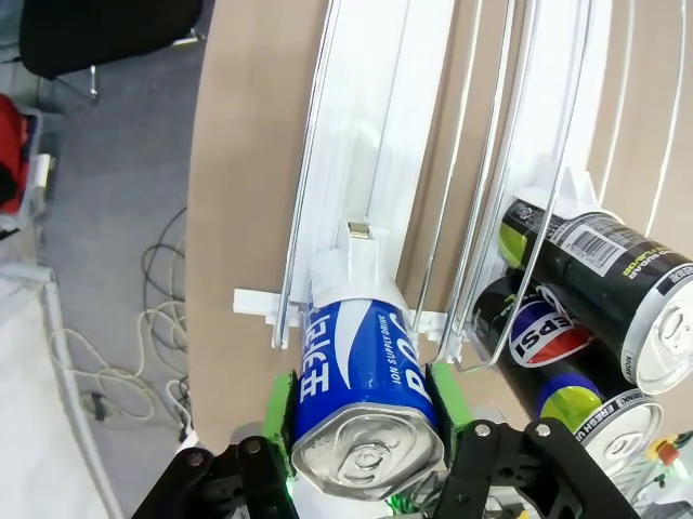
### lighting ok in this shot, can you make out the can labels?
Yes, it's brightly lit and the can labels are clear enough to make out.

### From the camera, how far is the spot at (x=630, y=13)? [m] Return JSON.
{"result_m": 0.188}

### Quick one: the white end stopper at (x=358, y=257) or the blue can at (x=363, y=377), which is farther out from the camera? Return JSON.
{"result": "white end stopper"}

### Where along the depth axis is the spot at (x=158, y=252), counting from the camera? [m] Return JSON.
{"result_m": 1.157}

### Can you see whether the spot at (x=687, y=207) or the Pepsi can at (x=538, y=344) is farther from the camera? Return JSON.
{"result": "spot at (x=687, y=207)"}

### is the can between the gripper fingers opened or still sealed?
still sealed

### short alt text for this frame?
Robot gripper at a blue drink can on a white rack

